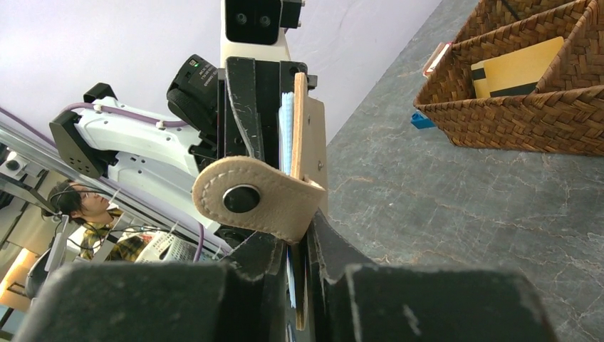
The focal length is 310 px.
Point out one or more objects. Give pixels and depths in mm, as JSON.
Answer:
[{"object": "yellow card", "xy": [516, 68], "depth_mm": 319}, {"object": "beige cover", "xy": [308, 142], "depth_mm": 121}]

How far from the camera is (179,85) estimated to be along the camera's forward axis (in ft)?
0.975

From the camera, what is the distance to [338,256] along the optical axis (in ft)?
0.269

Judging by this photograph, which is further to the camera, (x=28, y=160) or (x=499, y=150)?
(x=28, y=160)

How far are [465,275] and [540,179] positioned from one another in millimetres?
305

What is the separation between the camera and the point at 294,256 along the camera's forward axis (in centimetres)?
10.9

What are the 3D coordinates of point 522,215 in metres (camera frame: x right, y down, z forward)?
(0.192, 0.038, 0.264)

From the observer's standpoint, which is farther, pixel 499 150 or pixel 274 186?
pixel 499 150

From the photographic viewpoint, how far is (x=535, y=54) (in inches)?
11.72

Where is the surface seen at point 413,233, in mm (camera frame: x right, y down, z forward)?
(132, 72, 358)

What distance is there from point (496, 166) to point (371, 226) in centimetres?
17.5

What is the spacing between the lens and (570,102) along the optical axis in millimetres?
209

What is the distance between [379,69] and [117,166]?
0.625 meters

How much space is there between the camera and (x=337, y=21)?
751 millimetres

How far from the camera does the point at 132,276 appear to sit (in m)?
0.033

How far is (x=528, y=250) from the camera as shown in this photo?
244 millimetres

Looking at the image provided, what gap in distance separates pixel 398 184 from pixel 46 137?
2.652ft

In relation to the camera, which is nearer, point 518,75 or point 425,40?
point 518,75
